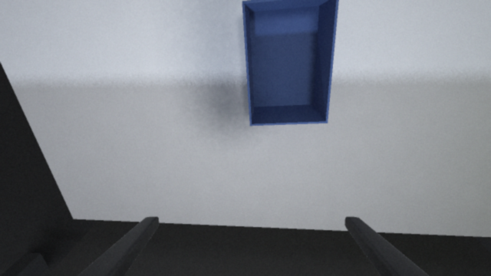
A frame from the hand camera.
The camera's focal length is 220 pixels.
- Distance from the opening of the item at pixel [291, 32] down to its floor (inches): 4
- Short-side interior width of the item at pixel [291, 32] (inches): 5
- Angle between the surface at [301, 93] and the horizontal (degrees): 0
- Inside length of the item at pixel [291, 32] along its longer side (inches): 7
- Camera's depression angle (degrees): 65
